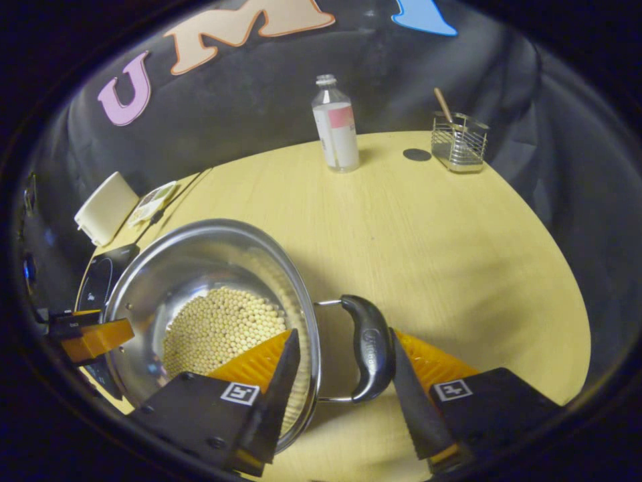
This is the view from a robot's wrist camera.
In this photo, of the bottle at (335, 124) and pixel (388, 132), the one closer to the camera is the bottle at (335, 124).
The estimated depth of the pot at (198, 268) from the camera is two hundred thirty-one millimetres.
Along the camera's viewing axis, pixel (206, 308) is two hundred twenty-nine millimetres out.
In this image, the depth of pixel (258, 364) is roughly ninety-four millimetres.
Looking through the camera, pixel (376, 405) is about one hundred twenty-eight millimetres away.
Pixel (221, 340) appears at a camera distance of one hundred ninety-eight millimetres.
